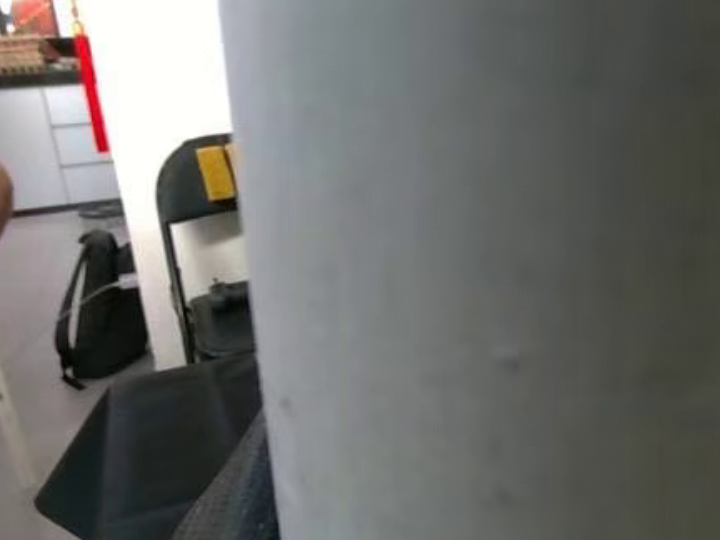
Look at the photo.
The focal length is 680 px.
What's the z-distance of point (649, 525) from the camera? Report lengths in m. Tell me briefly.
Estimated at 0.055m.
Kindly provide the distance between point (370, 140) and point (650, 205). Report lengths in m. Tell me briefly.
Just about 0.021m.
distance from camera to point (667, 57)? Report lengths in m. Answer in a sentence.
I'd estimate 0.043m.
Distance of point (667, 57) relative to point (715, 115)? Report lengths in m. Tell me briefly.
Roughly 0.005m.
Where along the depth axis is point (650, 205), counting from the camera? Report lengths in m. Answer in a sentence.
The camera is 0.046m from point (650, 205).
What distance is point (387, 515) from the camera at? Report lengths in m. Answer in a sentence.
Its depth is about 0.058m.
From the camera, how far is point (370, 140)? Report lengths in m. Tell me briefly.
0.049m.
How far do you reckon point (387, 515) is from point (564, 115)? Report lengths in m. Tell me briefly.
About 0.036m, straight-line.
